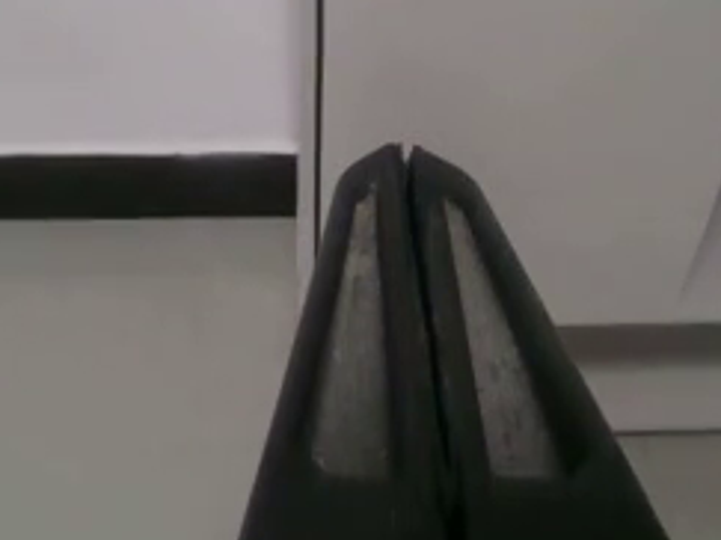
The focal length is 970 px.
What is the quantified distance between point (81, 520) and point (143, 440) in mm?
69

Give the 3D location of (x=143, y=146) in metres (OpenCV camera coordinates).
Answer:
(-0.174, -0.099, 0.777)

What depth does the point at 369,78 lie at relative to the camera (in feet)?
1.492

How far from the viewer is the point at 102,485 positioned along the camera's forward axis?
651mm

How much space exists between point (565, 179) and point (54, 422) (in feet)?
1.292

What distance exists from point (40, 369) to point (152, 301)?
0.099 metres

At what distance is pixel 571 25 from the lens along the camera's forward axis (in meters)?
0.446

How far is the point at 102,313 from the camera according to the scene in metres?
0.748

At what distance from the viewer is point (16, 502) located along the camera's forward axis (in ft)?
2.093

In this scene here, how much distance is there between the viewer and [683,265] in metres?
0.573

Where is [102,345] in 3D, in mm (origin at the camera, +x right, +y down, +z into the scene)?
(-193, 56, 728)

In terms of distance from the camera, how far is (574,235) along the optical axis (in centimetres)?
54.4

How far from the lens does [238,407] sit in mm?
697

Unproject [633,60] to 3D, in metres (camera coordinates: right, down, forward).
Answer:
(0.129, -0.100, 0.465)

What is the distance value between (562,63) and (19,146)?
1.570ft

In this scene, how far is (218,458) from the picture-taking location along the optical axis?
66.8cm

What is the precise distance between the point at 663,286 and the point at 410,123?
0.670 ft
